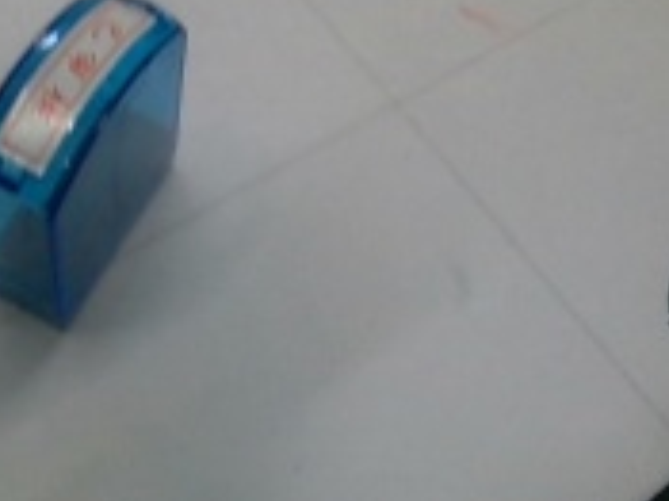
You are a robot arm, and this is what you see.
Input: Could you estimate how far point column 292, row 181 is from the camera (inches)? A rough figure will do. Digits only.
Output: 8
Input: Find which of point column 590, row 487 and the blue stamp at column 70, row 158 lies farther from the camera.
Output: point column 590, row 487
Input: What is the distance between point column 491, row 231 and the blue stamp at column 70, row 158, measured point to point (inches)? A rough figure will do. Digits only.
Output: 4
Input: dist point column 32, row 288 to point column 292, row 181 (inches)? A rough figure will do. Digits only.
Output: 3
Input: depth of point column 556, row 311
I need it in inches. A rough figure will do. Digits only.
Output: 8
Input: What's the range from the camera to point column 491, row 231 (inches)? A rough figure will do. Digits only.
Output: 8
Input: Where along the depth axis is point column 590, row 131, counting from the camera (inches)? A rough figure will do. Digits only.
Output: 9
